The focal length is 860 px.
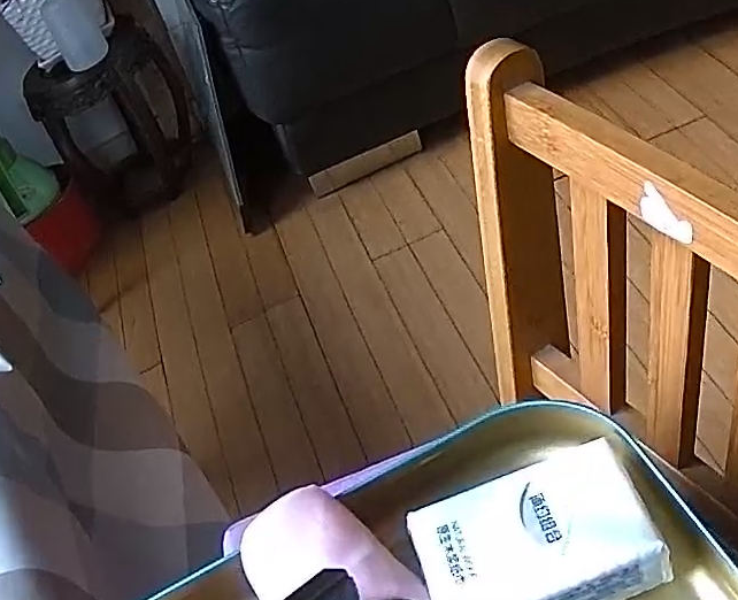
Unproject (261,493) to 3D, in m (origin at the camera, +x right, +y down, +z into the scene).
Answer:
(-0.110, 0.186, 0.830)

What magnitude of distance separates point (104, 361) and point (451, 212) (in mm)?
517

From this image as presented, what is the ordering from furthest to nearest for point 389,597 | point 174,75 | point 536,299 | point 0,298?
point 174,75 → point 0,298 → point 536,299 → point 389,597

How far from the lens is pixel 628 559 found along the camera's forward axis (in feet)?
0.775

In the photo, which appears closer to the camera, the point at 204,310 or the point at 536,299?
the point at 536,299

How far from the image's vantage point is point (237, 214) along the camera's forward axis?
110.3 cm

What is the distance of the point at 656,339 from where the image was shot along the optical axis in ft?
1.110

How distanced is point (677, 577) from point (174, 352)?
0.827 meters

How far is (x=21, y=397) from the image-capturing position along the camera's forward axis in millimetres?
481

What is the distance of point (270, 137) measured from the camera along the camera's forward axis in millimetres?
1090

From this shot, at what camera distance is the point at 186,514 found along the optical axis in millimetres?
536

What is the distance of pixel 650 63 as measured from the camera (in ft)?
3.667

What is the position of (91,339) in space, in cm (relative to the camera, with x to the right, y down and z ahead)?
(-21.4, 2.6, 63.4)

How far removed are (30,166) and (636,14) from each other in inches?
32.42

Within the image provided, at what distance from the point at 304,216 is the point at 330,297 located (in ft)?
0.518

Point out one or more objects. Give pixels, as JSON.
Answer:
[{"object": "wooden chair", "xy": [723, 308]}]

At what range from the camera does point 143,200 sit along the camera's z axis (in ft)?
3.985

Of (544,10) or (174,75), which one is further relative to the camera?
(174,75)
